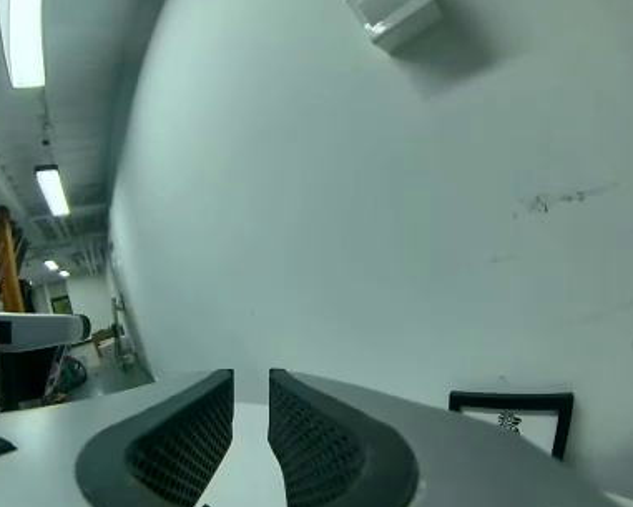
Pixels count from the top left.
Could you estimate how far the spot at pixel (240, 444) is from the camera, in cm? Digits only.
40.7

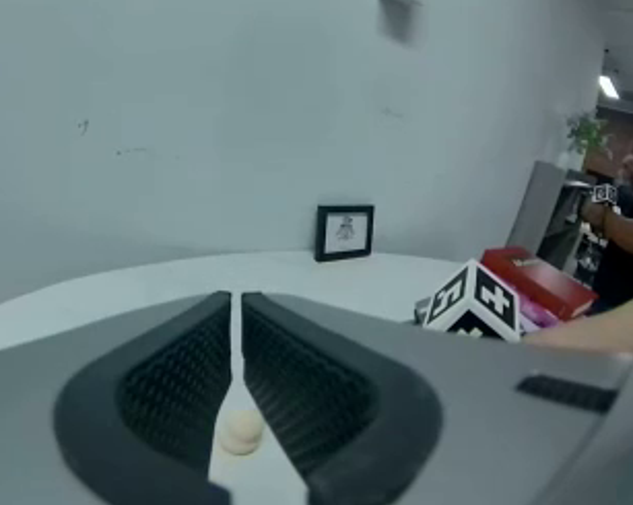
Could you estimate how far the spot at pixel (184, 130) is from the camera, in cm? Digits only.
42.1

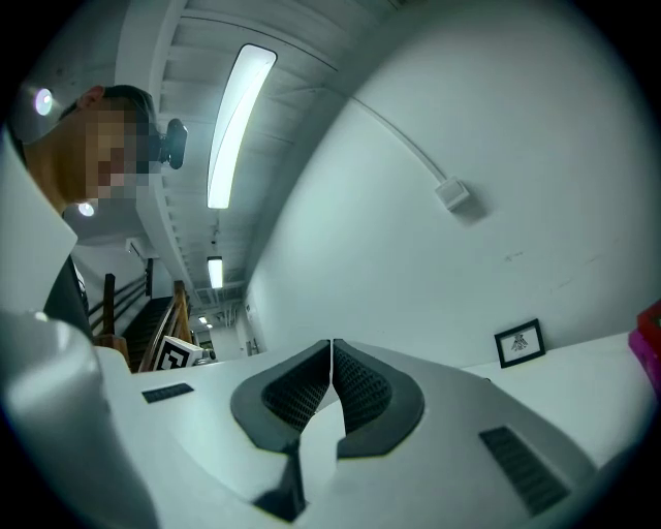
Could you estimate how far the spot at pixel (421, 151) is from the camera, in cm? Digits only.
47.0

